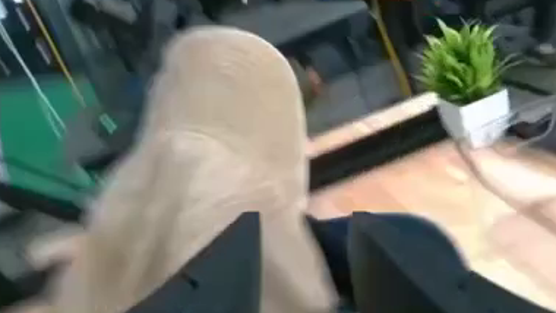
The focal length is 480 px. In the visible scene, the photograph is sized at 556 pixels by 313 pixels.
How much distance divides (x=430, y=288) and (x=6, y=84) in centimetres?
324.5

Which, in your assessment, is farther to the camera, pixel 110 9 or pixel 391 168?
pixel 391 168

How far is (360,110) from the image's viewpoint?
2965mm

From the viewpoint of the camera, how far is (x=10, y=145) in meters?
2.855

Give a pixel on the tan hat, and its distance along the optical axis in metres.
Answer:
[215,163], 0.280 metres

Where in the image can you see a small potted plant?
(467, 69)

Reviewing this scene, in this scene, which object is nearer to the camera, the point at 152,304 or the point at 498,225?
the point at 152,304

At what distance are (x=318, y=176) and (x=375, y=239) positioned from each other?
60.2cm

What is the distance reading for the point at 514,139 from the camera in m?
0.632

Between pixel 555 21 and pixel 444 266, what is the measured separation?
368.1cm

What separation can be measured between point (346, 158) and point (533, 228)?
0.290 meters

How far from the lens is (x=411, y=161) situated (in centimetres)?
66.7

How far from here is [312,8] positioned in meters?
1.284

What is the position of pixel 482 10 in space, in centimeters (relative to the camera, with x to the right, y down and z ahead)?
(124.3, -89.0, 289.0)

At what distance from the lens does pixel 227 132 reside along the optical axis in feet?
0.983

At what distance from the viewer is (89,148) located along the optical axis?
3.300 ft

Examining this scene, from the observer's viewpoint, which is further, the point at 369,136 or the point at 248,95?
the point at 369,136

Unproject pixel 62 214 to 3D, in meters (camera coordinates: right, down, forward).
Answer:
(-0.284, 0.076, 0.614)

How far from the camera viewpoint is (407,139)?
706 mm
